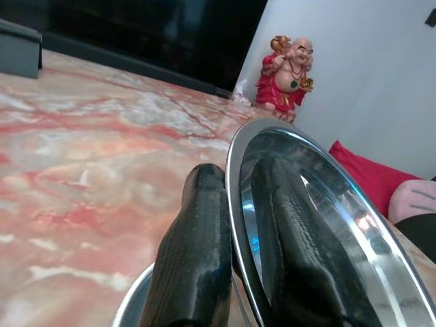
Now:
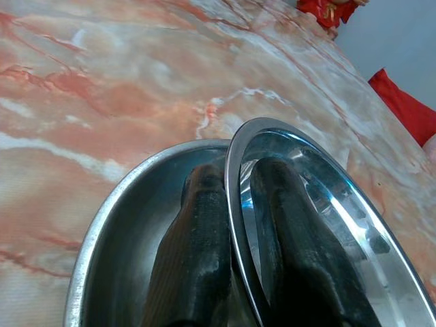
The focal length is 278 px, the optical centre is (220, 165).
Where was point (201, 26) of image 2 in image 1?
[175, 144]
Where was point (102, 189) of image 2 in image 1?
[113, 298]
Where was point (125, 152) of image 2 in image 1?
[127, 265]
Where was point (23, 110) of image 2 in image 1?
[50, 245]
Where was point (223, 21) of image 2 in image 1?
[192, 135]
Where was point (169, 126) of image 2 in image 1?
[158, 236]
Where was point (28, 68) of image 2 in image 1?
[51, 211]
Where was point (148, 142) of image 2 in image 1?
[143, 253]
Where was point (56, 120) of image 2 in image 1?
[74, 249]
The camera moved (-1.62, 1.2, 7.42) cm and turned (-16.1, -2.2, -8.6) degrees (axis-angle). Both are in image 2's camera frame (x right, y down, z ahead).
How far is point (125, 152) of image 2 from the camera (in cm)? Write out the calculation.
Same point in image 1: (127, 265)
Lens distortion: small
Without the rotation = (127, 265) rotated by (16.1, 2.2, 8.6) degrees = (136, 169)
Disparity in y = 169 - 152 = 17 px
Pixels from centre = 169 - 165 = 4 px
Depth = (focal length * move down - pixels from centre * move ahead) / disparity = (278 * 1.2 - 4 * 7.42) / 17 = (333.6 - 29.68) / 17 = 303.92 / 17 = 17.9 cm
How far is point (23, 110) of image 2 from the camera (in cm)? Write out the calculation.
Same point in image 1: (50, 245)
Lens distortion: small
Without the rotation = (50, 245) rotated by (16.1, 2.2, 8.6) degrees = (65, 140)
Disparity in x = 65 - 23 = 42 px
Pixels from centre = 65 - 220 = -155 px
Depth = (focal length * move right - pixels from centre * move ahead) / disparity = (278 * (-1.62) - (-155) * 7.42) / 42 = (-450.36 - (-1150.1)) / 42 = 699.74 / 42 = 16.7 cm
